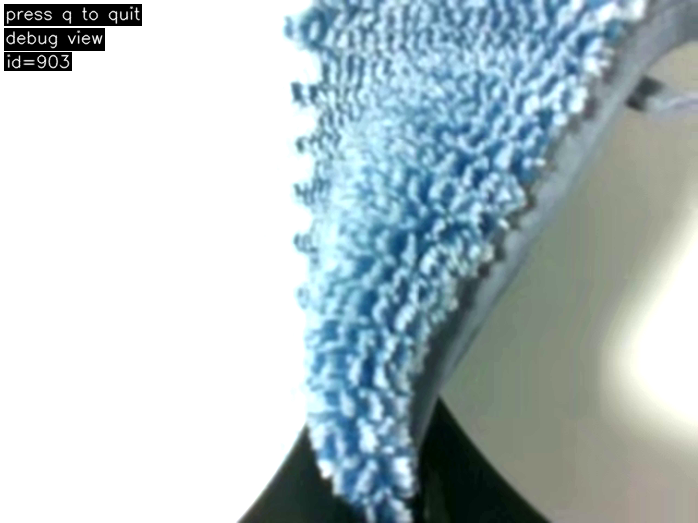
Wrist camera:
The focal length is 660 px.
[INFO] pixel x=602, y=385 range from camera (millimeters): 153
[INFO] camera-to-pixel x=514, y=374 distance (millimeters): 156
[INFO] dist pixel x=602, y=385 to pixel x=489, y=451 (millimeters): 30
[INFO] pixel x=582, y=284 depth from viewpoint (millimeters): 153
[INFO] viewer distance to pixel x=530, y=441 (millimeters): 156
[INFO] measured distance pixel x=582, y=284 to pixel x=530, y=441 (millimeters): 38
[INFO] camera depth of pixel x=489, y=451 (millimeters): 157
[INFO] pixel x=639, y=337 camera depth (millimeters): 151
